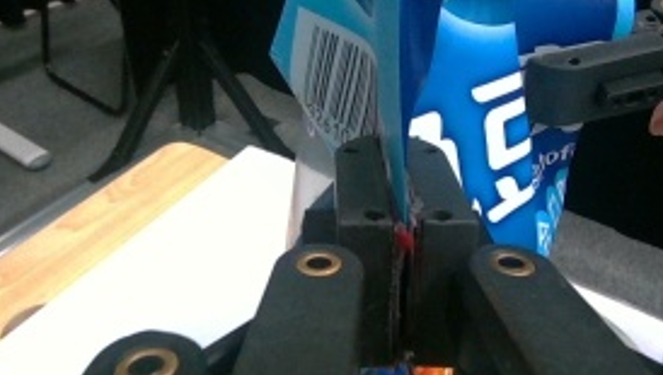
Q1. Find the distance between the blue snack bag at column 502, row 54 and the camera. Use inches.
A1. Around 5.4 in.

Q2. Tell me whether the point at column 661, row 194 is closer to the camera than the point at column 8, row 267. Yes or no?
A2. No.

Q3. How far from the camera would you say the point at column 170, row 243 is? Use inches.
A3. The depth is 17.7 in.

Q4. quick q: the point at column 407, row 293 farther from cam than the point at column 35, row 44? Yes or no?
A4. No.

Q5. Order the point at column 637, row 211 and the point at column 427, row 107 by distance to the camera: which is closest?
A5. The point at column 427, row 107 is in front.

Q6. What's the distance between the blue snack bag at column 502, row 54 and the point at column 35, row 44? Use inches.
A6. My estimate is 86.7 in.

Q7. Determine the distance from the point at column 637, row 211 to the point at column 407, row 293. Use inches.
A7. About 51.1 in apart.

